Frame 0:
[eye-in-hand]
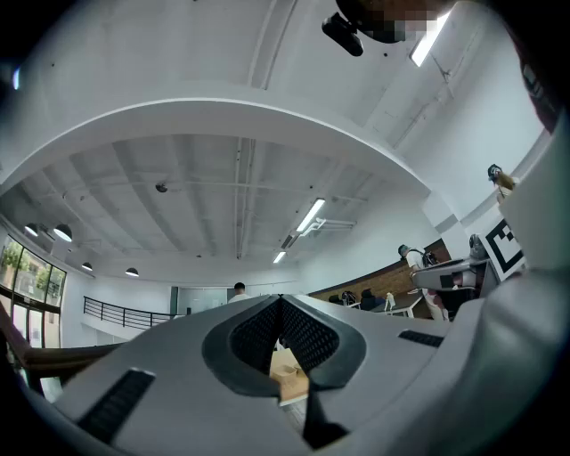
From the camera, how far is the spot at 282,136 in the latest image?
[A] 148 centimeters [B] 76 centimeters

B

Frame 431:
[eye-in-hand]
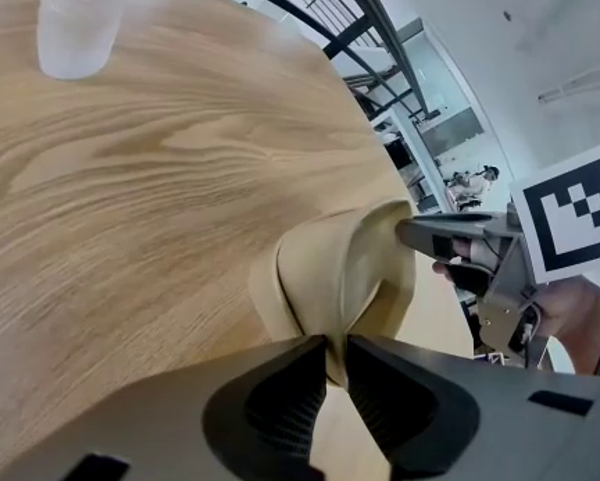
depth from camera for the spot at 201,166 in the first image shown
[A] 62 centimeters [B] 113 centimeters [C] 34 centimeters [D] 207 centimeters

D

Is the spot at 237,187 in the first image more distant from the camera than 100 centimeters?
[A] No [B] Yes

B

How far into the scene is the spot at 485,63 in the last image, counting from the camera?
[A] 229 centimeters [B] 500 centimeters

A

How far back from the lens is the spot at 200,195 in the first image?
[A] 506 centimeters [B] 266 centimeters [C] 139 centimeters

B

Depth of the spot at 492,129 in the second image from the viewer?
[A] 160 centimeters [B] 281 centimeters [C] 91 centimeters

B

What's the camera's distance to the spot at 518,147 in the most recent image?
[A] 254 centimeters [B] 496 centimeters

A

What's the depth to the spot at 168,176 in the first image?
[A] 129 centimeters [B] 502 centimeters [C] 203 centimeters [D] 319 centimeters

C

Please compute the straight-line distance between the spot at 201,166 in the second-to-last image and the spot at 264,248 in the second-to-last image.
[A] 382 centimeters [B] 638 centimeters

A

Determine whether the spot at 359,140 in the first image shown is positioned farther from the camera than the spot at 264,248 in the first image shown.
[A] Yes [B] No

B

